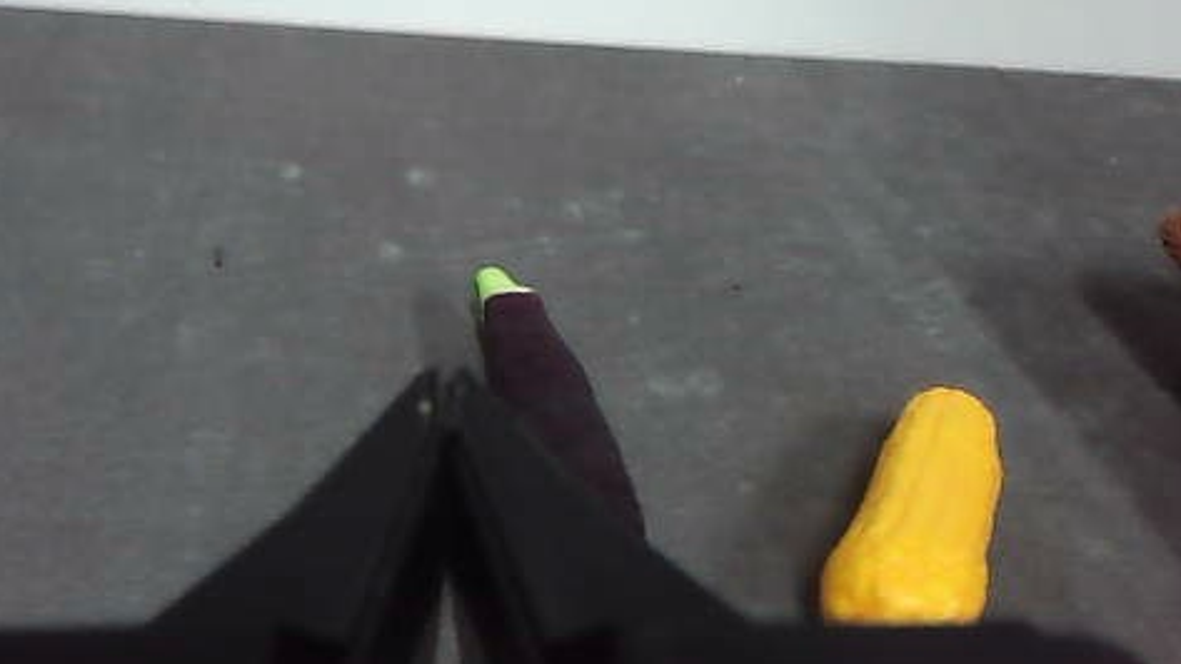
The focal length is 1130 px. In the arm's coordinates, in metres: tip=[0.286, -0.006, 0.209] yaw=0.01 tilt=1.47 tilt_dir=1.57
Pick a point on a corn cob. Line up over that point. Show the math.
Corn cob: at (922, 510)
Where the gripper would land: below the image
Offset right in the image ≈ 0.167 m
Offset up in the image ≈ 0.163 m
Image right, in the arm's axes = (cos(yaw), sin(yaw)) = (cos(0.01), sin(0.01)) = (1.000, 0.010)
Image up, in the arm's axes = (-sin(yaw), cos(yaw)) = (-0.010, 1.000)
Move = offset right × image right + offset up × image up = 0.167 × (1.000, 0.010) + 0.163 × (-0.010, 1.000) = (0.165, 0.165) m
Target = tip + move = (0.286, -0.006) + (0.165, 0.165) = (0.451, 0.159) m
Distance to move = √(0.165² + 0.165²) = 0.233 m
Lined up before moving (within 0.02 m)? 0.233 ≥ 0.02, so no
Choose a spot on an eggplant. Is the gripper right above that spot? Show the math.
Eggplant: at (555, 393)
Where the gripper would land: below the image
Offset right in the image ≈ 0.056 m
Offset up in the image ≈ 0.208 m
Image right, in the arm's axes = (cos(yaw), sin(yaw)) = (cos(0.01), sin(0.01)) = (1.000, 0.010)
Image up, in the arm's axes = (-sin(yaw), cos(yaw)) = (-0.010, 1.000)
Move = offset right × image right + offset up × image up = 0.056 × (1.000, 0.010) + 0.208 × (-0.010, 1.000) = (0.054, 0.209) m
Target = tip + move = (0.286, -0.006) + (0.054, 0.209) = (0.340, 0.203) m
Distance to move = √(0.054² + 0.209²) = 0.216 m
Lined up (within 0.02 m)? 0.216 ≥ 0.02, so no
